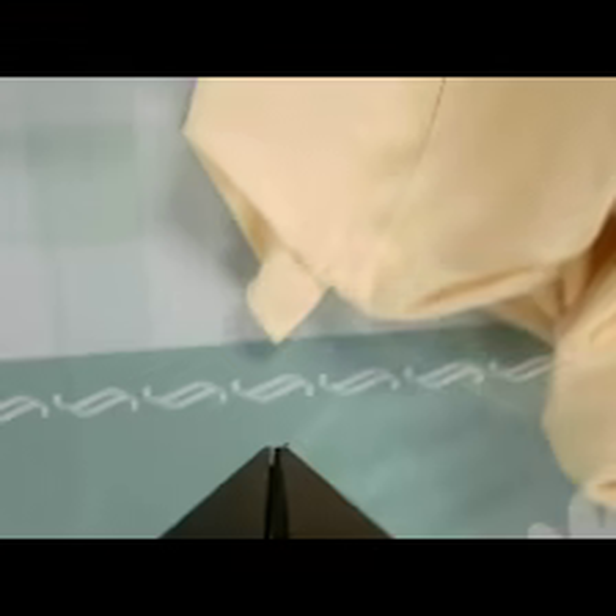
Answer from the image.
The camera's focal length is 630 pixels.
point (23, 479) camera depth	27.0 cm.
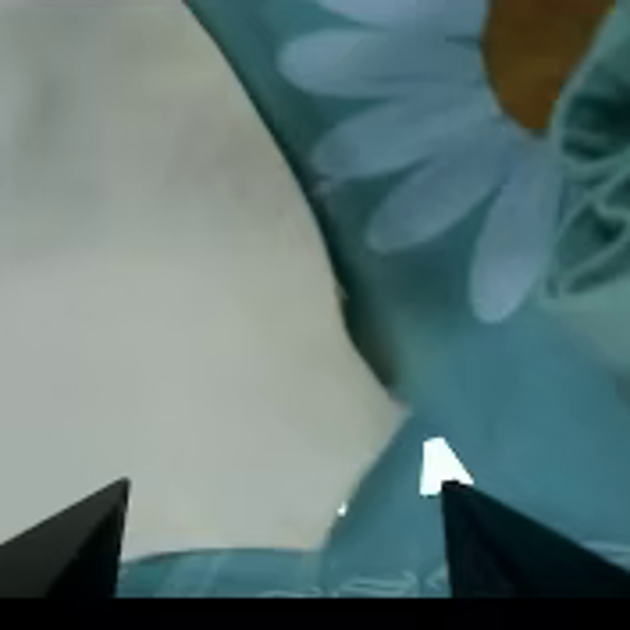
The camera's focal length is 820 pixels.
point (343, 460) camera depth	23.9 cm.
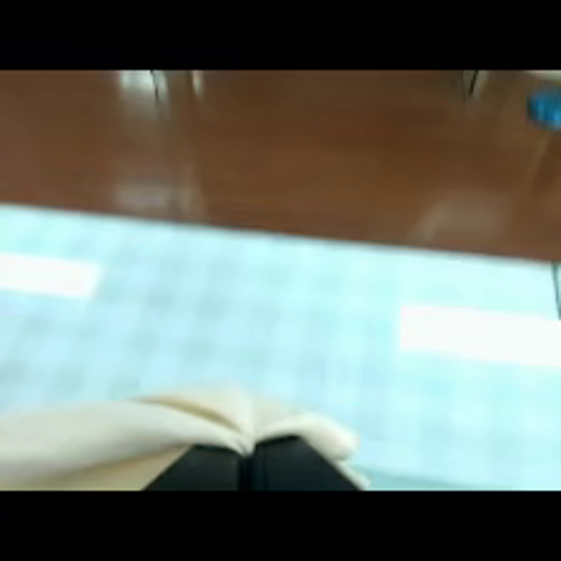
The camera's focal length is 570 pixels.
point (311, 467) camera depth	14.4 cm.
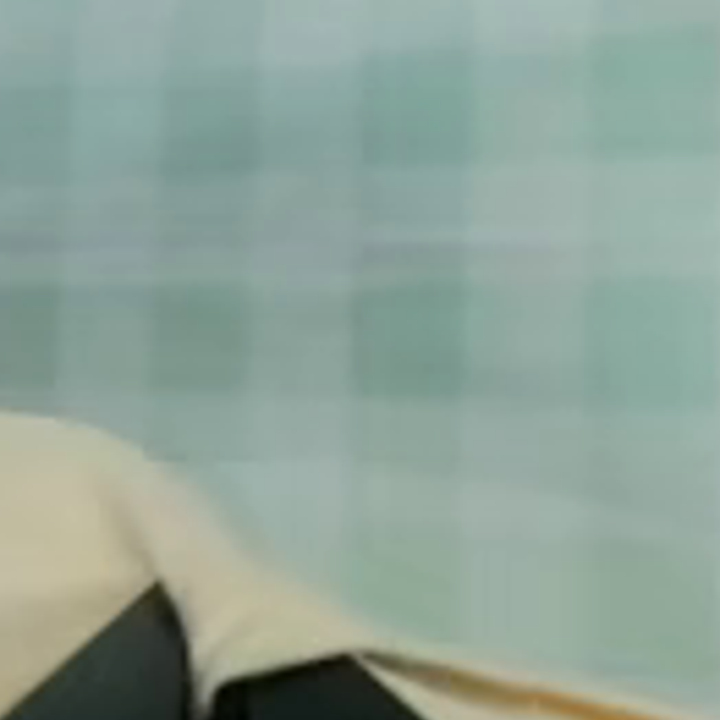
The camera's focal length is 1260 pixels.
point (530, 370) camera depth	42.6 cm.
